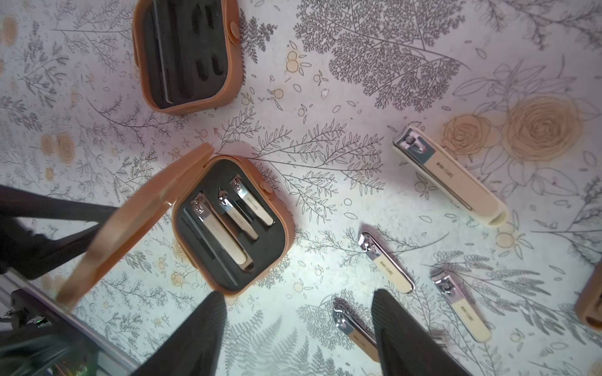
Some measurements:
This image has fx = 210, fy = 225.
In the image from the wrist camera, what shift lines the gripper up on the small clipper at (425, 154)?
right by 0.087 m; up by 0.040 m
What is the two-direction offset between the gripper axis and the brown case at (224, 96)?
left by 0.067 m; up by 0.070 m
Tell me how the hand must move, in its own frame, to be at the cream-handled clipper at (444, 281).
right by 0.107 m; down by 0.041 m; forward by 0.049 m
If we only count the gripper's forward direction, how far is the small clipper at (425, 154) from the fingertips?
0.078 m
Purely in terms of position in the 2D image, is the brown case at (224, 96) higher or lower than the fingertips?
higher
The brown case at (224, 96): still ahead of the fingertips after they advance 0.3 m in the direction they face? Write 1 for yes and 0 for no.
0
